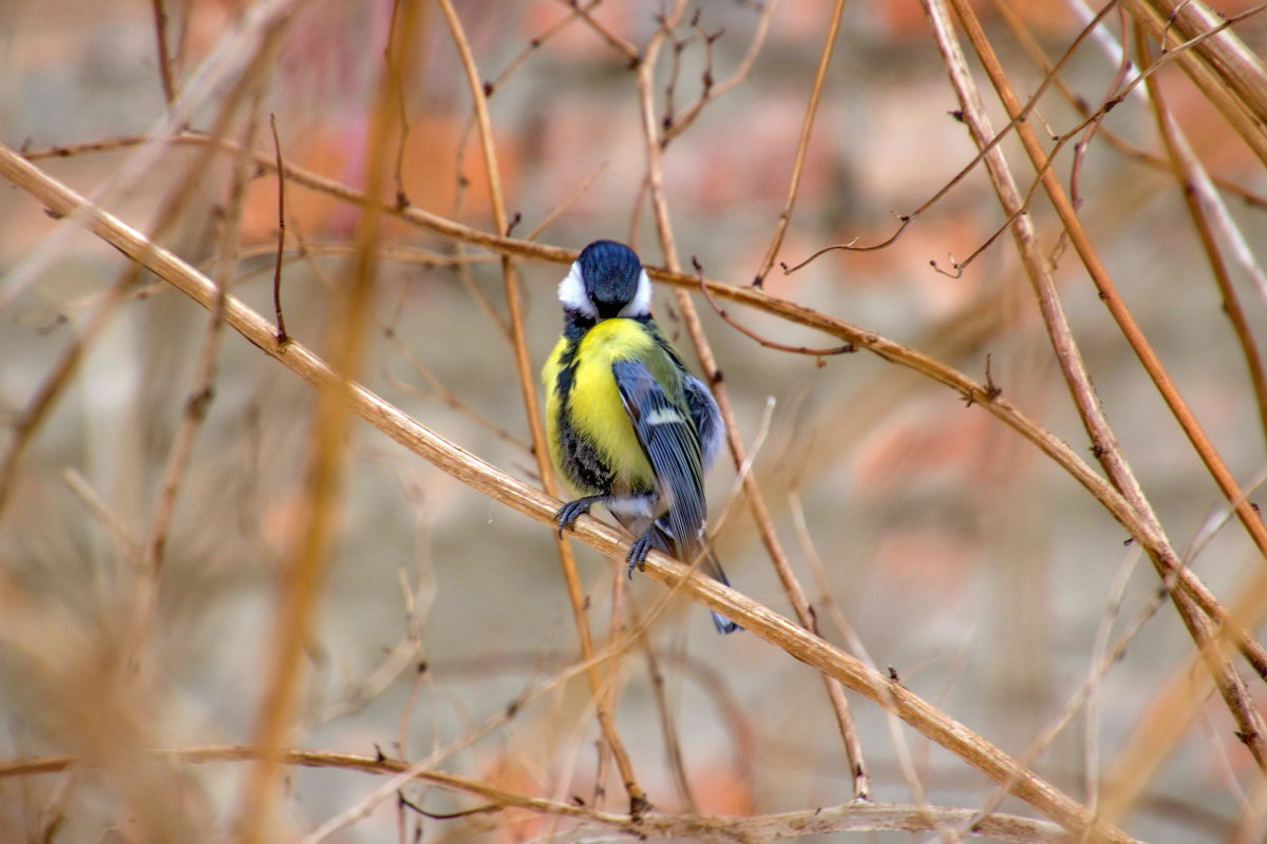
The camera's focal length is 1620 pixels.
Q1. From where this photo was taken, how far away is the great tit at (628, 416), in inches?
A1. 19 inches

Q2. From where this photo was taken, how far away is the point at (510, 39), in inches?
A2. 19 inches

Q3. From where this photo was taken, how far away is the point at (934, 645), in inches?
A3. 20 inches

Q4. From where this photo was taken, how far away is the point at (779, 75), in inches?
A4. 20 inches

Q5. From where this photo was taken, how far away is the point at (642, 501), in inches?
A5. 20 inches

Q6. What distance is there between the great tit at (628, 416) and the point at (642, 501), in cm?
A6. 3 centimetres

